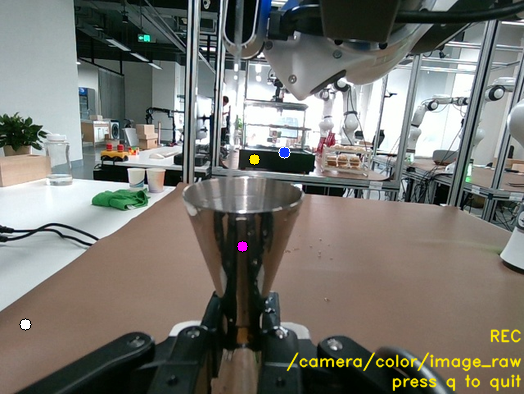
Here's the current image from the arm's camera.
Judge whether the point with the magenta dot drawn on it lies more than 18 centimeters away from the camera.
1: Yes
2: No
2: No
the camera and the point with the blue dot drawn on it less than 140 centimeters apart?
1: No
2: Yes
1: No
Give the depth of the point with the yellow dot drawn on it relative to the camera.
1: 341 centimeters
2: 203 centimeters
2: 203 centimeters
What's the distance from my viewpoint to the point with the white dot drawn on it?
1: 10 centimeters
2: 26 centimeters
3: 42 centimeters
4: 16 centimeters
3: 42 centimeters
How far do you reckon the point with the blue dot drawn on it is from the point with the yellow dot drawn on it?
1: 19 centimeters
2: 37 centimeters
1: 19 centimeters
